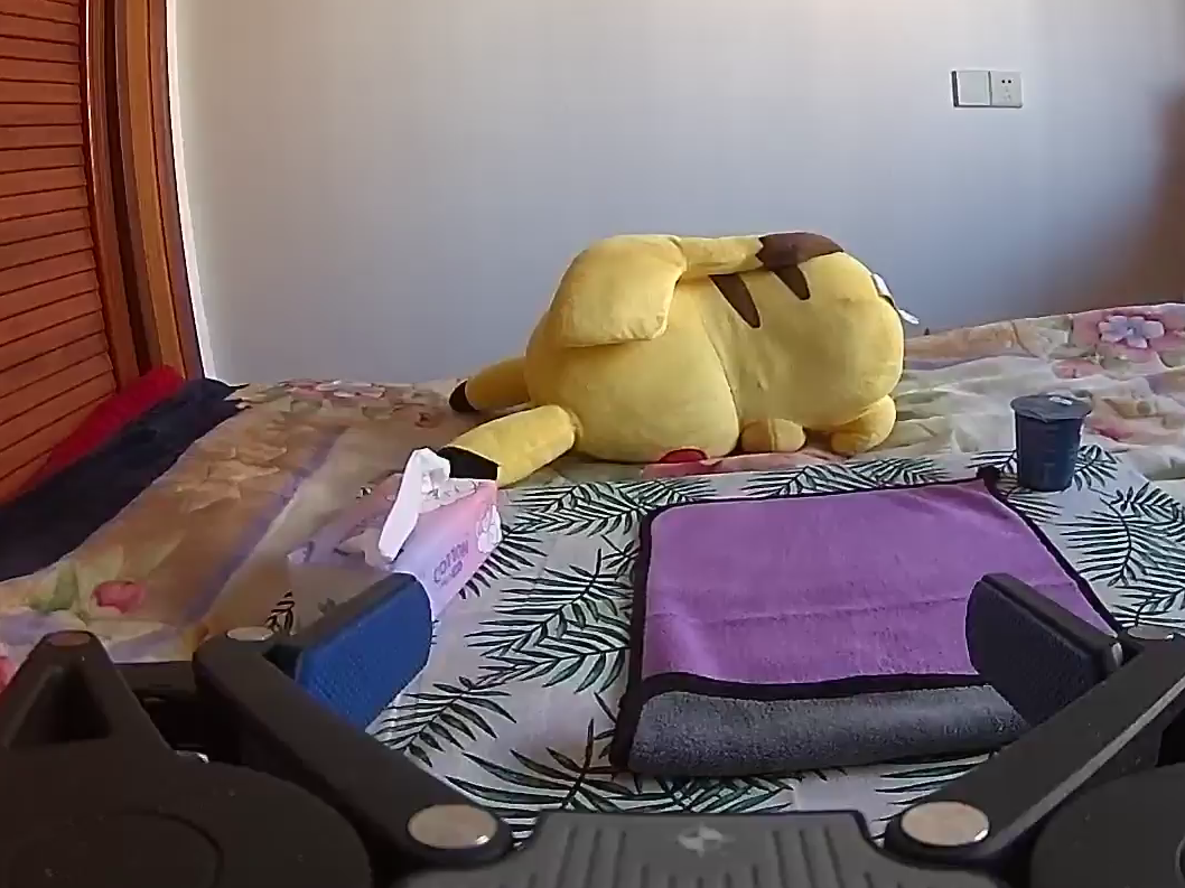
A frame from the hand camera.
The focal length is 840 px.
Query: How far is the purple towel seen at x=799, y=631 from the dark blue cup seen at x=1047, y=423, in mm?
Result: Approximately 297 mm.
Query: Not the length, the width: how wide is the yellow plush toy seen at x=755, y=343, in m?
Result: Approximately 0.220 m.
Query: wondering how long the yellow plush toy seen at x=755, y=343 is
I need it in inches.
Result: Approximately 18.2 in.
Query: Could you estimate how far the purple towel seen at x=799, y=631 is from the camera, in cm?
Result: Approximately 47.4 cm.
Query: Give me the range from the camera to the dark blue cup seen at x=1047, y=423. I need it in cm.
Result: Approximately 63.6 cm.
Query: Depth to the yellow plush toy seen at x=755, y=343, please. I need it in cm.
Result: Approximately 83.1 cm.
